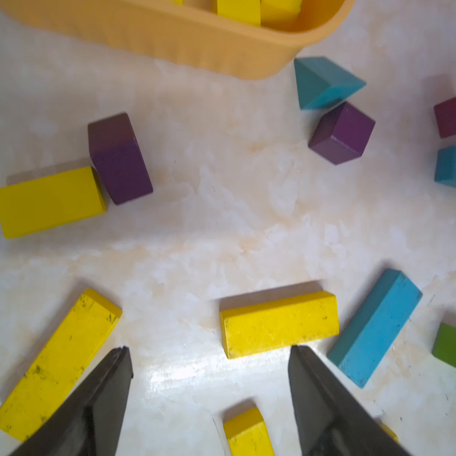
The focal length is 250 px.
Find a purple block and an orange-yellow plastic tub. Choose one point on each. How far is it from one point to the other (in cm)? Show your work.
Purple block: pixel (114, 151), depth ≈ 15.7 cm
Orange-yellow plastic tub: pixel (173, 32), depth ≈ 15.1 cm
Offset across the image ≈ 7.4 cm
Depth offset = 15.7 - 15.1 = 0.6 cm
Total distance = sqrt(offset across the image^2 + depth offset^2) = sqrt(7.4^2 + 0.6^2) = 7.4 cm
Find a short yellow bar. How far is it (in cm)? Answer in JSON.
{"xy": [43, 203], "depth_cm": 16.2}
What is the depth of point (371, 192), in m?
0.223
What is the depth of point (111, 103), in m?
0.184
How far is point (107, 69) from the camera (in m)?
0.184
